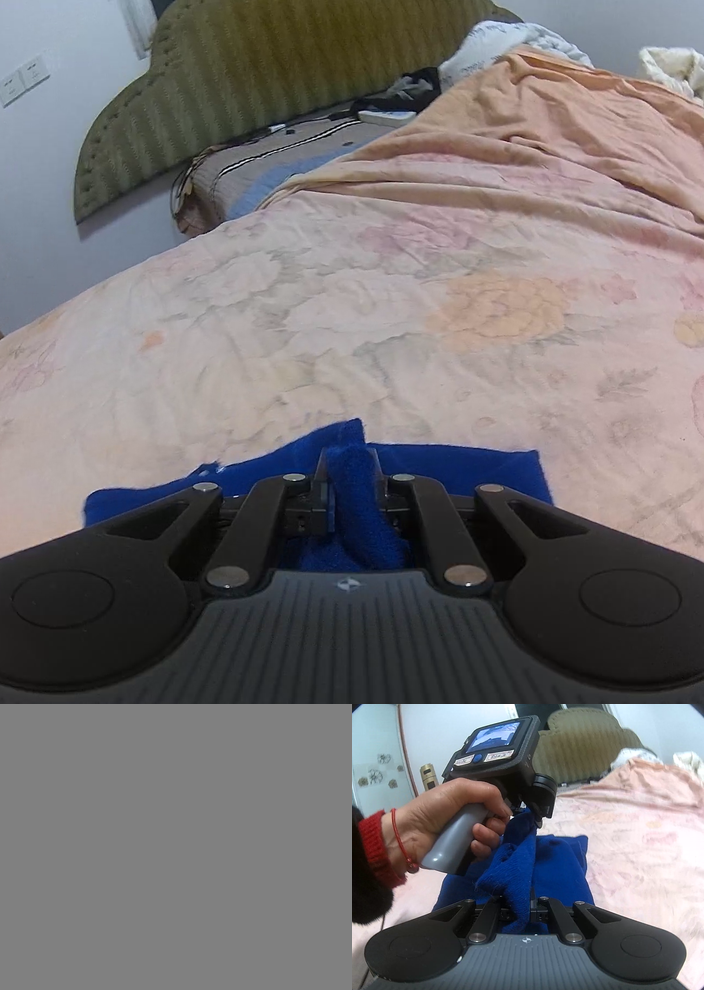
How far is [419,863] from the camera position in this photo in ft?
0.46

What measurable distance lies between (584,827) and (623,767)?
54.6 centimetres

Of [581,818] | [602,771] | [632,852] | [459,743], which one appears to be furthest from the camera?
[602,771]

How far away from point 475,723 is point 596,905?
1.75m

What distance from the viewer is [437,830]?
15.1 cm

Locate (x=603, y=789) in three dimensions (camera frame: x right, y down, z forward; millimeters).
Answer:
(322, -259, 595)

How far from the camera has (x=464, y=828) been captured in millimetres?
158

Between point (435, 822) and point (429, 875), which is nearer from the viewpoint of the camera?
point (435, 822)

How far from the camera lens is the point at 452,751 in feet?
4.21

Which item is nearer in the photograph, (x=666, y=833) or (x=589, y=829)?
(x=666, y=833)

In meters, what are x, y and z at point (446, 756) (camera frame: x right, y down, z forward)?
(-0.796, -0.940, 1.293)

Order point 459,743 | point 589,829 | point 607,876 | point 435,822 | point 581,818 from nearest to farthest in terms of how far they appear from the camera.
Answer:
1. point 435,822
2. point 607,876
3. point 589,829
4. point 581,818
5. point 459,743

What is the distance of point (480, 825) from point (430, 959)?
0.15 m

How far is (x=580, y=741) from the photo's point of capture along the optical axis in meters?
1.27

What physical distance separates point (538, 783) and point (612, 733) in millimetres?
1803

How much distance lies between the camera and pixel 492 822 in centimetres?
18.2

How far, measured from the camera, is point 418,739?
114.4 cm

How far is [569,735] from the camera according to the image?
1245mm

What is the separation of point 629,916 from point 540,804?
185 mm

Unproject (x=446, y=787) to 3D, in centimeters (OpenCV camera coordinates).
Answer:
(-8.0, -6.5, 14.2)

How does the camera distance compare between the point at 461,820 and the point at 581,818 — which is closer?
the point at 461,820

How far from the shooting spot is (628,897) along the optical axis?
0.16 metres

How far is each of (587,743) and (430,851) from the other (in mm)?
1706
